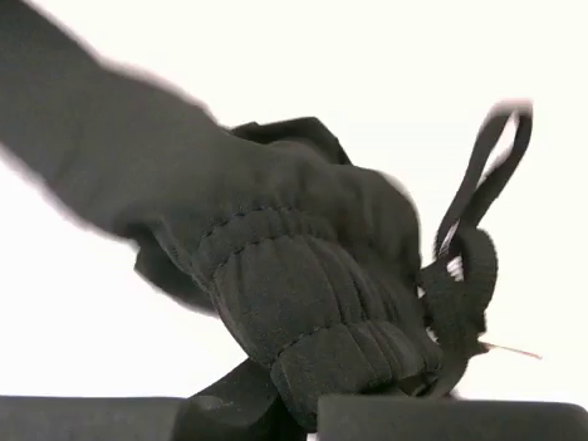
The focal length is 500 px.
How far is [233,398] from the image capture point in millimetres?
77

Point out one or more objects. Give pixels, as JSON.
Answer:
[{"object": "drawstring", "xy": [479, 239]}, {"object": "gathered elastic waistband", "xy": [303, 289]}]

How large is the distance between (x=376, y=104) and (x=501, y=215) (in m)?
0.163

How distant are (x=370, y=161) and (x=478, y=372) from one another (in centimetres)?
21.3

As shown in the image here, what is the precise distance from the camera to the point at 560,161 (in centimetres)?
39.2

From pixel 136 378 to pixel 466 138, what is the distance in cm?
36.1

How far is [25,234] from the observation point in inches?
18.63

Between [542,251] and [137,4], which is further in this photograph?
[137,4]

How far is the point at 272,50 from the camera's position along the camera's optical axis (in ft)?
1.712

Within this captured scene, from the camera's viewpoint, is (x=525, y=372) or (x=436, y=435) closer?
(x=436, y=435)

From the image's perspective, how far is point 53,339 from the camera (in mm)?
435

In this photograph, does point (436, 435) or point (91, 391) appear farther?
point (91, 391)

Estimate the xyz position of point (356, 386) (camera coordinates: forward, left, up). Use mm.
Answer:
(83, -11, -28)

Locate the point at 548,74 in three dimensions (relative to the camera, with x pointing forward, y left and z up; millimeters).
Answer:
(383, -204, 117)

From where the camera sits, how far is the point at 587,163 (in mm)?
380

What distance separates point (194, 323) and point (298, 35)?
0.311 meters

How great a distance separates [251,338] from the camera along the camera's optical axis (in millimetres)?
99

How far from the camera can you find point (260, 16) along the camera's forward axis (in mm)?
539
